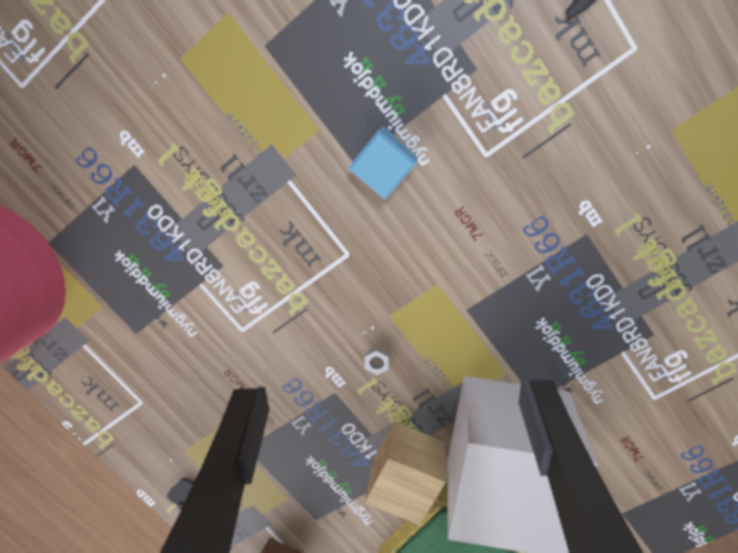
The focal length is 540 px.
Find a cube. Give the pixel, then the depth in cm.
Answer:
(383, 163), 24.3 cm

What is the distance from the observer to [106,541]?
1569 millimetres

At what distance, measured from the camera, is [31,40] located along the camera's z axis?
26.7cm

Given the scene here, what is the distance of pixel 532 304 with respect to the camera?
0.281 metres

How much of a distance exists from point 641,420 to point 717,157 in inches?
5.70

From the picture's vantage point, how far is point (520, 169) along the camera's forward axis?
25.7cm

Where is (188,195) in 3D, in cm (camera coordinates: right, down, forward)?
(-9.3, -4.2, 28.4)

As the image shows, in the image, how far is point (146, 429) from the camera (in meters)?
0.342

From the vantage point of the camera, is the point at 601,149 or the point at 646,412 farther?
the point at 646,412

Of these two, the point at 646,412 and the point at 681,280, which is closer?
the point at 681,280

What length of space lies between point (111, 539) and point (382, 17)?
5.703 feet

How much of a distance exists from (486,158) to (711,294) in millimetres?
133

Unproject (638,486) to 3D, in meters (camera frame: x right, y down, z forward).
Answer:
(0.158, 0.123, 0.312)

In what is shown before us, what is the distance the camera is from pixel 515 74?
0.796 ft

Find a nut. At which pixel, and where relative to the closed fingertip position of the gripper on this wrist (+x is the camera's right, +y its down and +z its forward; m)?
[375,366], offset (-0.003, 0.018, 0.155)

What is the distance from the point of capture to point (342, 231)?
0.919 feet

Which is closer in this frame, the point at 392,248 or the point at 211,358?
the point at 392,248

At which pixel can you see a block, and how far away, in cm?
(500, 473), 25.0 cm

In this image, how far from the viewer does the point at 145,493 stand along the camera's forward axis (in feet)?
1.187

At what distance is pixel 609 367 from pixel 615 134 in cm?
12.3
